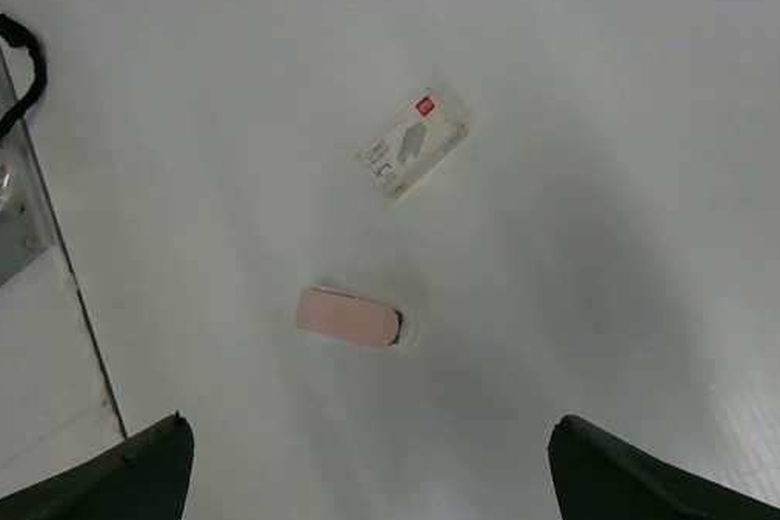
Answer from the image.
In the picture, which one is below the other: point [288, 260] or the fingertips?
The fingertips.

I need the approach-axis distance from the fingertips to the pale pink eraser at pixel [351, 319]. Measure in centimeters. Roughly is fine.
13 centimeters.

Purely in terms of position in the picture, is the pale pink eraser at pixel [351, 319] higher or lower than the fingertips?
Higher.

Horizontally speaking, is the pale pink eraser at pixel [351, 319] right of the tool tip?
Nope.

